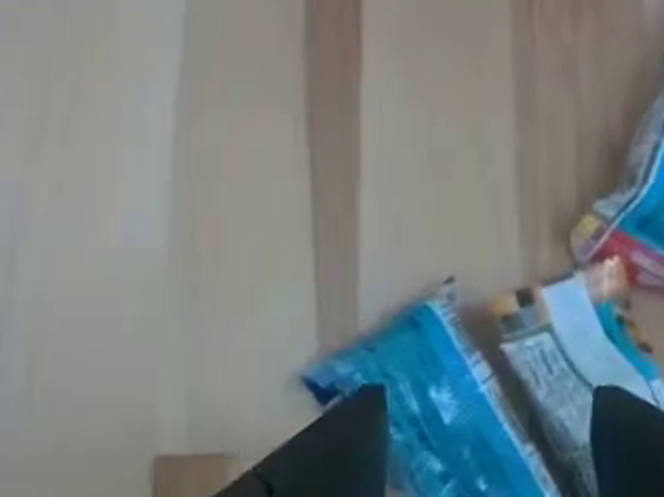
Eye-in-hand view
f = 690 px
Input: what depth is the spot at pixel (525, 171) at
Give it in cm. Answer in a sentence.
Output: The spot at pixel (525, 171) has a depth from the camera of 18.2 cm.
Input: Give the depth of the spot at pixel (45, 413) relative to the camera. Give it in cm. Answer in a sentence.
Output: From where the picture was taken, the spot at pixel (45, 413) is about 14.4 cm away.
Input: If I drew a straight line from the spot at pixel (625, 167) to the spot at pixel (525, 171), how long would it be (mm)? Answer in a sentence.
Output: The vector from the spot at pixel (625, 167) to the spot at pixel (525, 171) has a length of 27 mm.
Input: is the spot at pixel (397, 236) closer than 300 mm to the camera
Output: yes
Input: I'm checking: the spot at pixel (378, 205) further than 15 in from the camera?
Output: no
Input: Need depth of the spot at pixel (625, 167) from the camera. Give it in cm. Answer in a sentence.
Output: Along the camera's viewing axis, the spot at pixel (625, 167) is 18.0 cm out.
